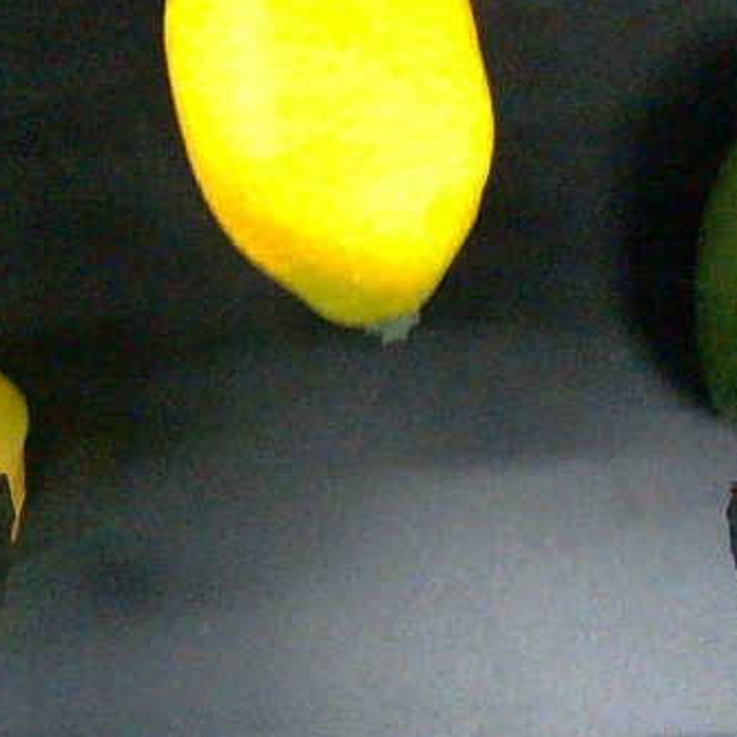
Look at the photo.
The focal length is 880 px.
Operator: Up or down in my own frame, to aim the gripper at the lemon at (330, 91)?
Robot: up
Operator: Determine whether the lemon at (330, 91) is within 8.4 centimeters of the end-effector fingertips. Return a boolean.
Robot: true
